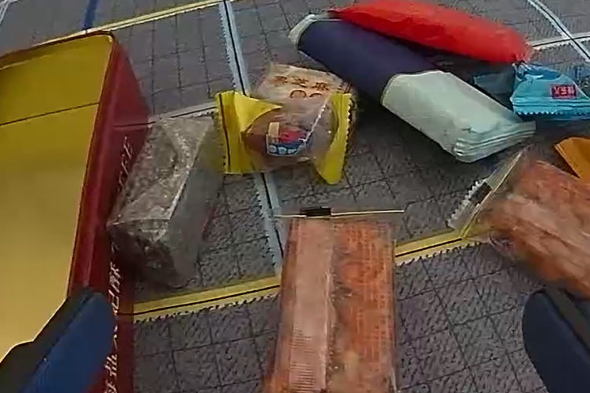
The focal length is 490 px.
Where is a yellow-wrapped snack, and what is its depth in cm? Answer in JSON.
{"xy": [266, 136], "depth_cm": 19.9}
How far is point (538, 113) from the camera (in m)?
0.205
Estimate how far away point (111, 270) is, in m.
0.165
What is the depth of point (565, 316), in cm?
8.5
